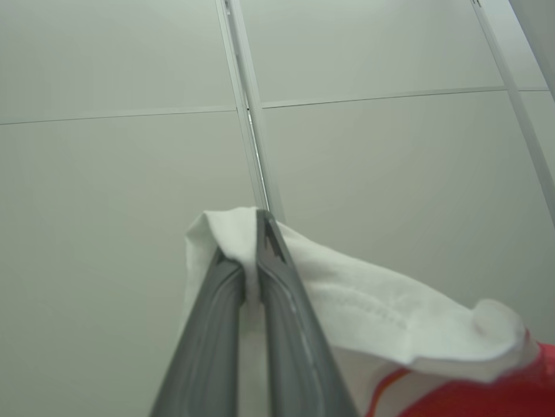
farther target (point x=136, y=49, point x=275, y=29) - Point x=275, y=29
distance from camera to point x=524, y=193 - 0.753 meters
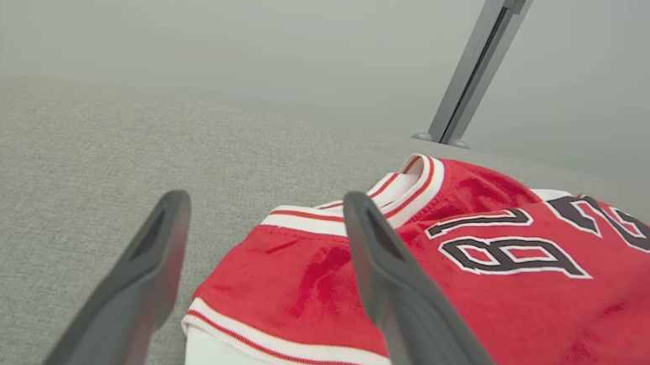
farther target (point x=256, y=167, point x=596, y=264) - Point x=256, y=167
distance from camera to point x=267, y=210 - 0.281 meters
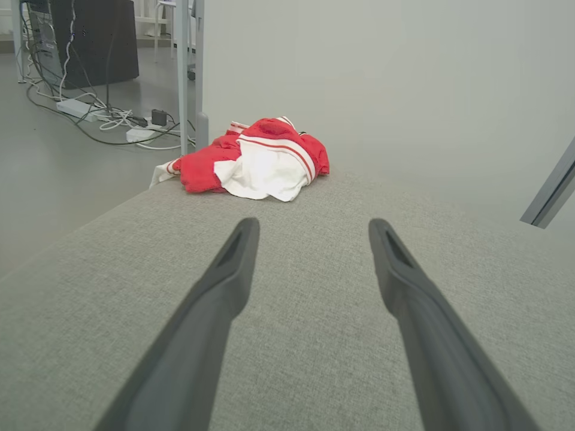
farther target (point x=269, y=157, point x=536, y=68) - Point x=536, y=68
distance from camera to point x=283, y=272 - 0.263 meters
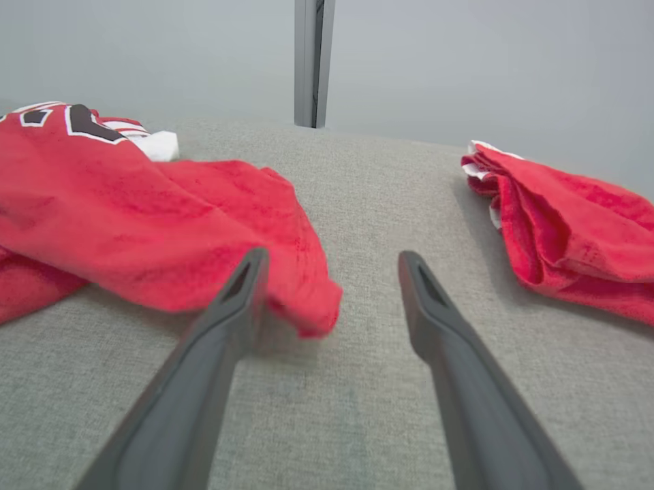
farther target (point x=542, y=231, point x=167, y=305) - Point x=542, y=231
distance from camera to point x=300, y=18 - 0.543 meters
